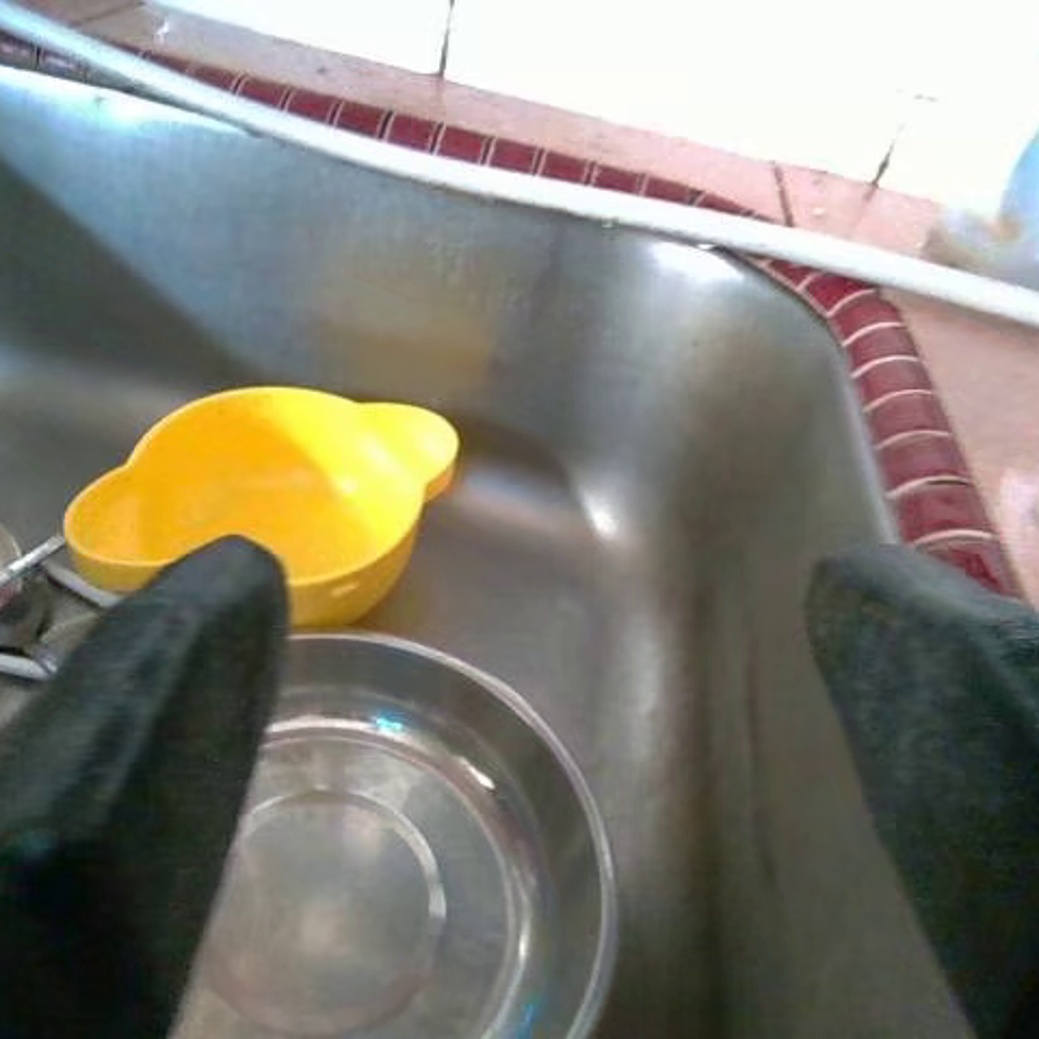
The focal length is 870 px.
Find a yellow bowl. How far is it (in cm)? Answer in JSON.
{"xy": [265, 503], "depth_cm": 34.1}
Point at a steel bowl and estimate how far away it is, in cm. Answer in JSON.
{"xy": [373, 847], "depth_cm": 27.1}
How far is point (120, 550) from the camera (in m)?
0.29
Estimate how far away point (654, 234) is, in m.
0.30
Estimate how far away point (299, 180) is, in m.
0.32
